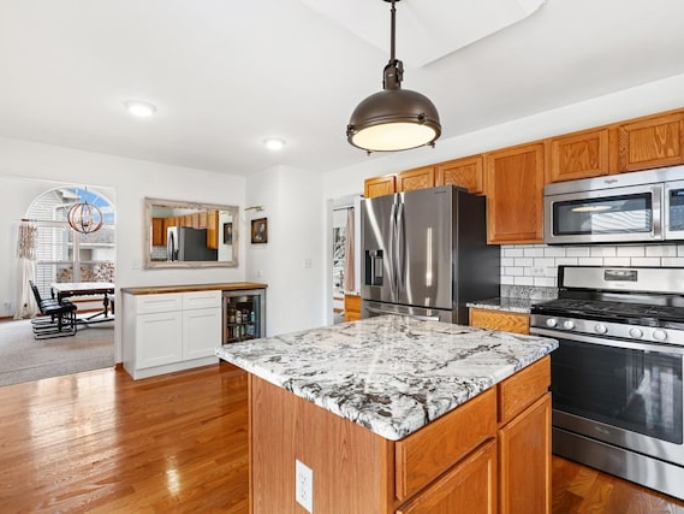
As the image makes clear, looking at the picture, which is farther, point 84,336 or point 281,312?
point 84,336

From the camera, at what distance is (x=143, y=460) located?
222cm

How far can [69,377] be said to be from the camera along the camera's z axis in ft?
12.1

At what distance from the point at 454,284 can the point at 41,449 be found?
303 cm

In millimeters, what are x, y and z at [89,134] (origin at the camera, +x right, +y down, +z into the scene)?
(-2315, -1123, 3278)

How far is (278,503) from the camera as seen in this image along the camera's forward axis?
1197 millimetres

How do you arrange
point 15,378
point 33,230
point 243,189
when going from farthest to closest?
point 33,230 > point 243,189 > point 15,378

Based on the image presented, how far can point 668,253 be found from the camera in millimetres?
2433

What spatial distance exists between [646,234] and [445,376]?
6.49 feet

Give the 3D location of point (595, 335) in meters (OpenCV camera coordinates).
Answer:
(1.48, 0.46, 2.19)

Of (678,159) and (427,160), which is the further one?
(427,160)

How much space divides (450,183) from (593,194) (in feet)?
3.54

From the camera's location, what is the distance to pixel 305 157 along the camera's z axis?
164 inches

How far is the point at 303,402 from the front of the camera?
108cm

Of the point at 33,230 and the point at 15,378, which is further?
the point at 33,230

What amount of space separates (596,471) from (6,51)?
4.13m

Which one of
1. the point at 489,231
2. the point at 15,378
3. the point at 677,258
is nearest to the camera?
the point at 677,258

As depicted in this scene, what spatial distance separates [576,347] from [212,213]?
4203 millimetres

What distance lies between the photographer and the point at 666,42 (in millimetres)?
2031

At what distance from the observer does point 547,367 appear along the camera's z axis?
1.54 m

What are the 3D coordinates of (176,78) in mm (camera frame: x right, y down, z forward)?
(-1063, -1138, 2306)

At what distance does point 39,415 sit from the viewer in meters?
2.79

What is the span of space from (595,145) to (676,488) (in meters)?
2.02
